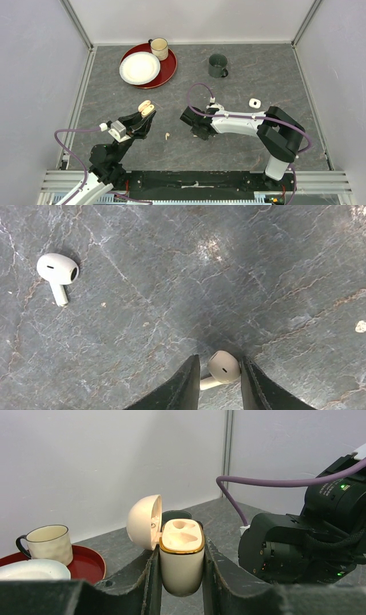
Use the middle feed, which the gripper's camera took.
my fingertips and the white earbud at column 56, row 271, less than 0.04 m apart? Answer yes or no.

No

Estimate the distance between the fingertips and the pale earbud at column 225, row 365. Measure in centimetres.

0.4 cm

